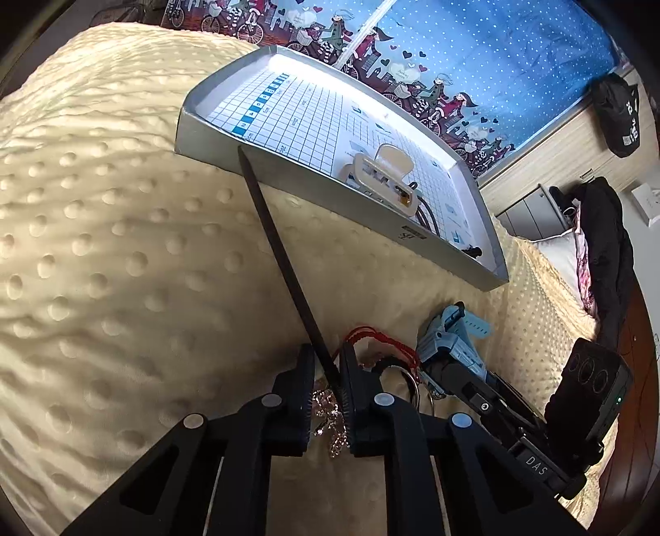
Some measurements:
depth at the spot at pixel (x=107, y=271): 7.8 cm
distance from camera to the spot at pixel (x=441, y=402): 16.9 cm
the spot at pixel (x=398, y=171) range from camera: 18.3 cm
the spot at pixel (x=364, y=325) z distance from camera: 15.3 cm
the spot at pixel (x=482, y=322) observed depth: 20.6 cm
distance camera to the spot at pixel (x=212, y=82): 13.5 cm
